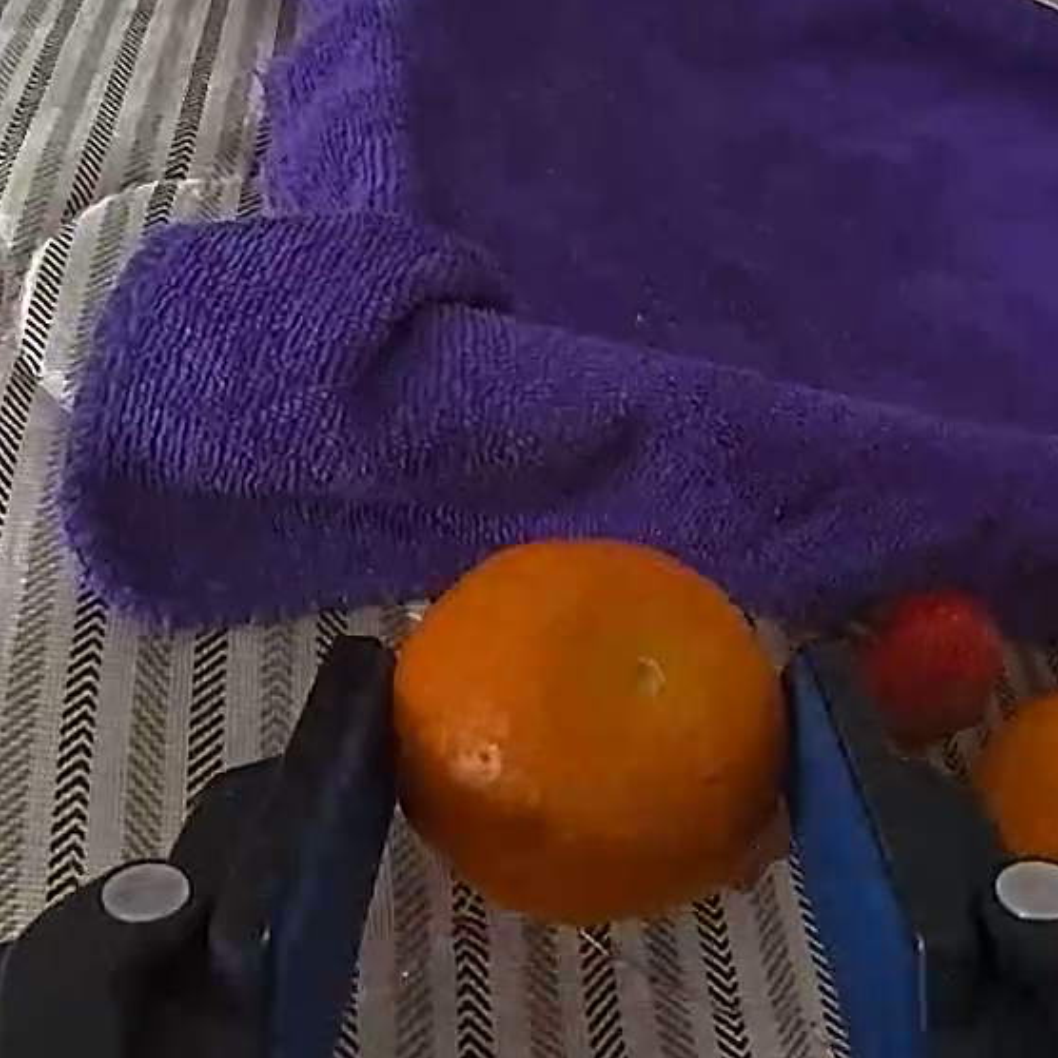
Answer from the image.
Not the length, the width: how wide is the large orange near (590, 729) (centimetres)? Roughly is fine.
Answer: 4 centimetres
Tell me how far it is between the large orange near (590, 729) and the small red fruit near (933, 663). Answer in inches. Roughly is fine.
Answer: 3 inches
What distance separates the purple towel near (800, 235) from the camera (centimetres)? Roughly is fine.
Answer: 24 centimetres
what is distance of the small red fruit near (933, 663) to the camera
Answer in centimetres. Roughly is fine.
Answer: 16 centimetres
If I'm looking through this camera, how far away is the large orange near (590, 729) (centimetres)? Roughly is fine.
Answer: 10 centimetres
